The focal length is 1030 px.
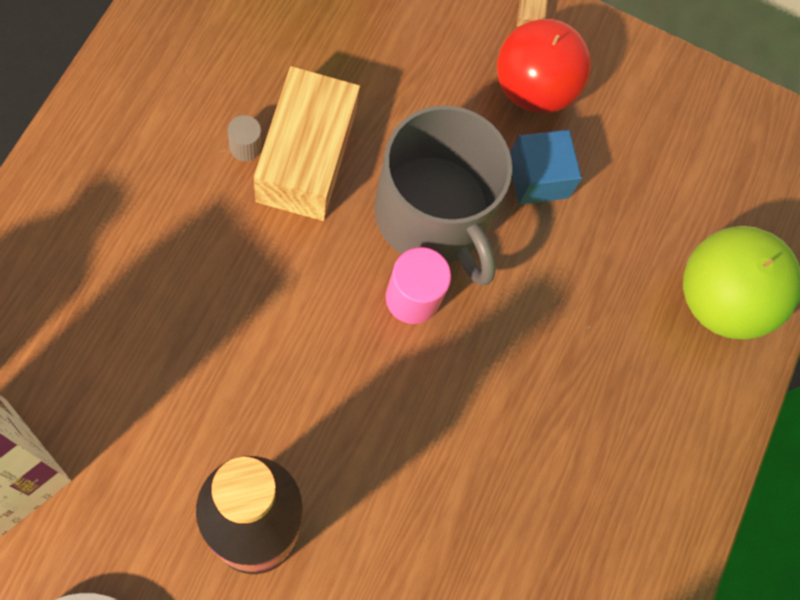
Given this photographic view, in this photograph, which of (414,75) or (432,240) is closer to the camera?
(432,240)

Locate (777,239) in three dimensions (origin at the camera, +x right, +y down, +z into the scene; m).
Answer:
(0.275, -0.044, 0.750)

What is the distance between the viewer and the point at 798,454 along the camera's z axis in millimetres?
1306

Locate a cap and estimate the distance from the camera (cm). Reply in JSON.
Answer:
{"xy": [244, 138], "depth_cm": 77.1}

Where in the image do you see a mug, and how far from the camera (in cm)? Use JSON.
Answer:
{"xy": [444, 184], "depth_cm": 80.5}

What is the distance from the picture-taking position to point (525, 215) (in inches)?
31.84

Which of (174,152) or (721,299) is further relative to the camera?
(174,152)

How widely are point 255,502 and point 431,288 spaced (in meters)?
0.27

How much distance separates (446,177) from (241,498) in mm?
383

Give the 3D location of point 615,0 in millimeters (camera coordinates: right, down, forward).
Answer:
(252, -350, 1205)

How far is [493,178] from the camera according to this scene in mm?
771

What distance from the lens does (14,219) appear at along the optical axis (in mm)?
763

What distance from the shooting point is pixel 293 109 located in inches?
30.04

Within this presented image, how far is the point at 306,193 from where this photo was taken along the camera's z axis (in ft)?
2.45

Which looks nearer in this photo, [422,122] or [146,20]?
[422,122]

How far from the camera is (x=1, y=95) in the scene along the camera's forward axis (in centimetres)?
175.2

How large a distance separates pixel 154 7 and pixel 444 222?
31.5 cm

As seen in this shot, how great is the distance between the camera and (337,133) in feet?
2.50

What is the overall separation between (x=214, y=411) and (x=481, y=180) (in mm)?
268
